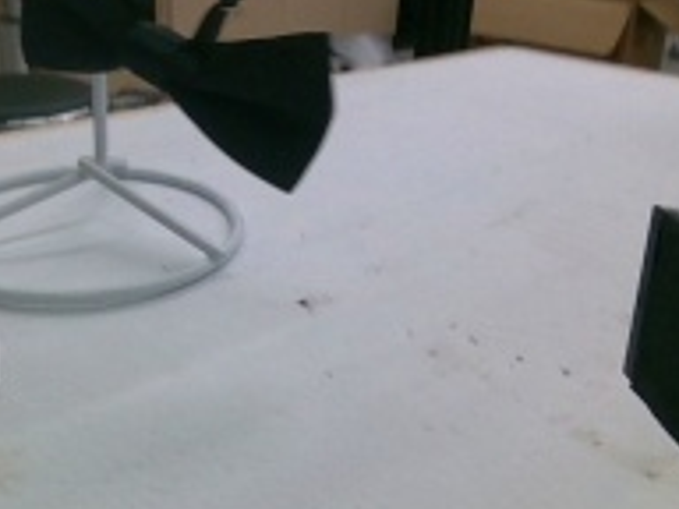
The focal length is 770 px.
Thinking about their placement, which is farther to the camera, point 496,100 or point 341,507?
point 496,100

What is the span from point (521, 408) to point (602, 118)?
1.155 feet

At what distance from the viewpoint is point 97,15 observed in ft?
0.745

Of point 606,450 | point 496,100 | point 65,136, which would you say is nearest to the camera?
point 606,450

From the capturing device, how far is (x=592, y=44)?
2044 mm

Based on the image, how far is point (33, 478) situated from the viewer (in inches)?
7.44

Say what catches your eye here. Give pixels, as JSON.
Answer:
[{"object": "black bow tie", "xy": [192, 61]}]

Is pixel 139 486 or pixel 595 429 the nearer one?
pixel 139 486

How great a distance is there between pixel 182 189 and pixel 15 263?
101 mm

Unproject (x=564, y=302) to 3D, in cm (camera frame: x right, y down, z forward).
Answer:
(8.1, 1.7, 29.8)

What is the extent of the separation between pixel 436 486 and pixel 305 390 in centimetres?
5.0

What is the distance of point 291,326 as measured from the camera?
266 millimetres

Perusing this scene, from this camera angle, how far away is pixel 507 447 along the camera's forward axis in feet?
0.723

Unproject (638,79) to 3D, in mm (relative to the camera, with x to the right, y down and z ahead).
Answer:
(242, -145, 660)

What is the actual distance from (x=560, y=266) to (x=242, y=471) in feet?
0.582

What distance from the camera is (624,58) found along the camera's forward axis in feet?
6.805

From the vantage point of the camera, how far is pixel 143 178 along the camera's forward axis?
37.7cm

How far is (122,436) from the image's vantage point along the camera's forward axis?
20.7 cm
